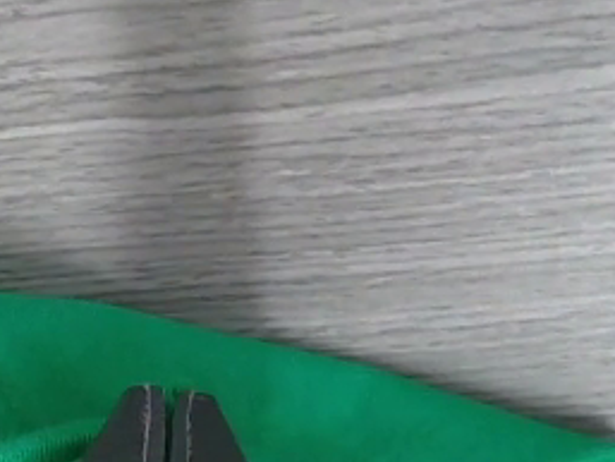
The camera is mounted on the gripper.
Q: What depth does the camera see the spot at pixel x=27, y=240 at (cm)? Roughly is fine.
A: It's about 18cm away.
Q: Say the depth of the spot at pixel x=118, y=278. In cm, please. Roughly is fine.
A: It's 18cm away.
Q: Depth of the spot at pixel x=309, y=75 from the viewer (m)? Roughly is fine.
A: 0.17m, roughly.
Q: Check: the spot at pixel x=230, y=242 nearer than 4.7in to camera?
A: No
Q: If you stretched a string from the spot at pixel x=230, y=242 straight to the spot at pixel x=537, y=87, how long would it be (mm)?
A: It comes to 60mm.
